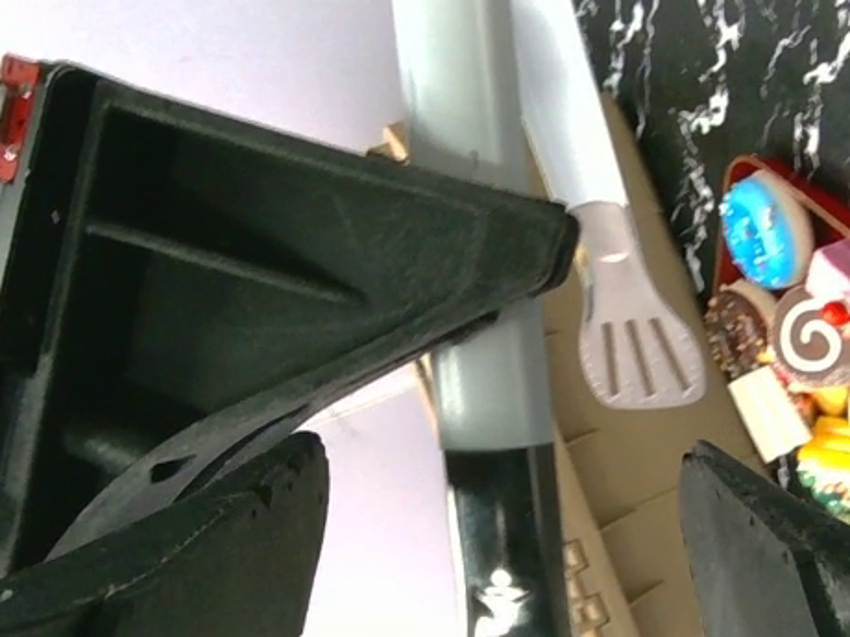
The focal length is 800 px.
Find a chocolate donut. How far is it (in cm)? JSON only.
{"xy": [825, 360], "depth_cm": 42.3}
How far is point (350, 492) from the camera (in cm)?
88.1
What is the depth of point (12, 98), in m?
0.126
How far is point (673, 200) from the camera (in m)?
0.610
